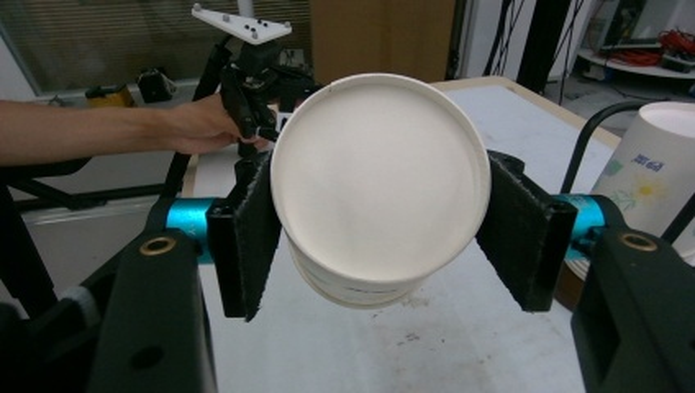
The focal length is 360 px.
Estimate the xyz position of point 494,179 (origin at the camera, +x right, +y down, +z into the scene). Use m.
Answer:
(0.039, -0.004, 0.095)

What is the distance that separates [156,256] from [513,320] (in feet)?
0.844

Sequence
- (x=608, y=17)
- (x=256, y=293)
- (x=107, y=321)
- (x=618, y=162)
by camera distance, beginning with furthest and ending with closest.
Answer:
1. (x=608, y=17)
2. (x=618, y=162)
3. (x=256, y=293)
4. (x=107, y=321)

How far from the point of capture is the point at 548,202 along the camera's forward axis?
0.074 metres

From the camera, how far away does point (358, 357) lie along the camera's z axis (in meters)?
0.238

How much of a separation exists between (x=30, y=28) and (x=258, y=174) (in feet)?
9.099

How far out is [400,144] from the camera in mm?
95

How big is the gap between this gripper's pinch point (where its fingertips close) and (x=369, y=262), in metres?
0.028

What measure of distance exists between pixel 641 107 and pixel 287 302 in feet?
0.899

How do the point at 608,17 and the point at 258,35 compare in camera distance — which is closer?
the point at 258,35

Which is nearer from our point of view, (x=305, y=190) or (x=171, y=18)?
(x=305, y=190)

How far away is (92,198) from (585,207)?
5.885 feet

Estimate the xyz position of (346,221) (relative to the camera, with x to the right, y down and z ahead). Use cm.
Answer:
(0.0, 0.7, 9.0)

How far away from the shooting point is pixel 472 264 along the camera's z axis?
0.979 ft

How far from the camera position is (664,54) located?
217.8 cm

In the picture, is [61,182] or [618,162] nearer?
[618,162]

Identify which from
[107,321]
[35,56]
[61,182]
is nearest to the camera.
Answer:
[107,321]

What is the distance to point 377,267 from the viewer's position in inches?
3.38

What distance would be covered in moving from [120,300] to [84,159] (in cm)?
45.0

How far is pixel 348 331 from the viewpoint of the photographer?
25.4cm

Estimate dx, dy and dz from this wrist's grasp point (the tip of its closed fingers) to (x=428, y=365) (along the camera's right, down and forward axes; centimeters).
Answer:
(4.4, 10.5, 11.9)

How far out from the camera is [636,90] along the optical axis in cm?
228.5

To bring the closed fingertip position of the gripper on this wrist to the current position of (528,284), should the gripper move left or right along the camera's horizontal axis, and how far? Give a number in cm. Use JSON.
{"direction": "right", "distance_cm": 3.2}

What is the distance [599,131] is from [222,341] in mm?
558

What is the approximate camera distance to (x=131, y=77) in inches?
90.79

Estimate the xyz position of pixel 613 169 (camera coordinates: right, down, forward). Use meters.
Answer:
(0.173, -0.017, 0.229)

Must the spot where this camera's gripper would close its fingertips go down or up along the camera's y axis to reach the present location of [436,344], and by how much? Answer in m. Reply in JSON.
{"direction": "down", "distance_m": 0.096}
